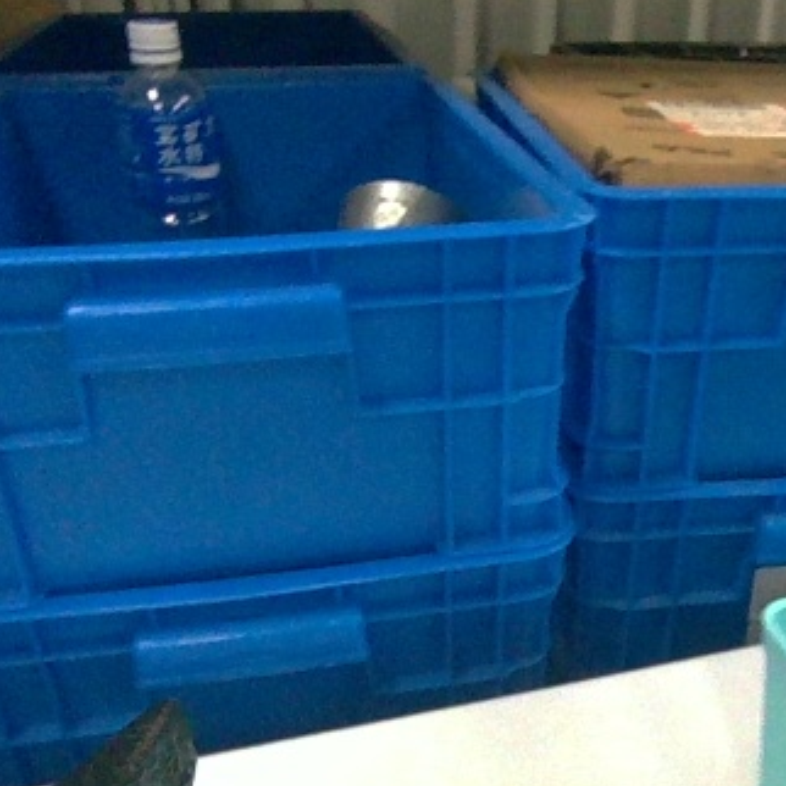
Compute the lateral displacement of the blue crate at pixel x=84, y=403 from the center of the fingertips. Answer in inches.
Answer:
6.9 inches to the left to line up with the blue crate at pixel x=84, y=403.
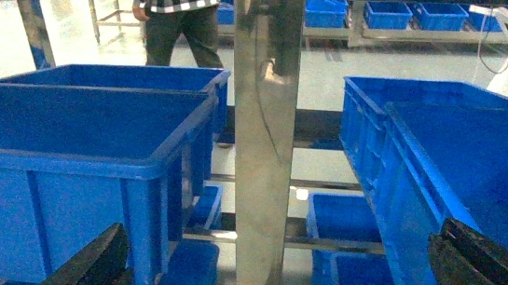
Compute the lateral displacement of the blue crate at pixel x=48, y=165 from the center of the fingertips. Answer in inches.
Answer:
8.1 inches to the left to line up with the blue crate at pixel x=48, y=165.
